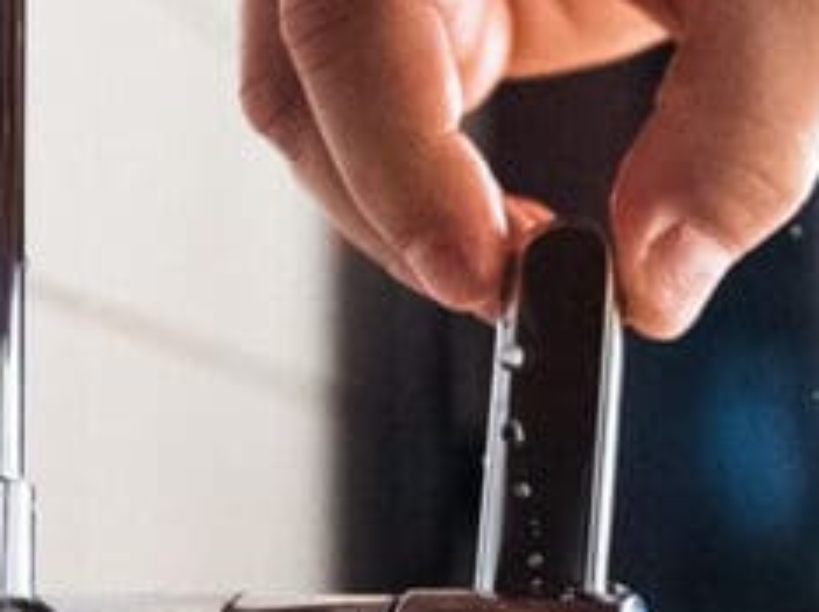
The faucet lever handle width? Answer in cm. Format: JSON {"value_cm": 2.0}
I'm curious how long the faucet lever handle is. Answer in cm. Format: JSON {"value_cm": 6.2}
What is the distance between the camera and the faucet lever handle? Answer in cm. Format: JSON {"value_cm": 76.2}
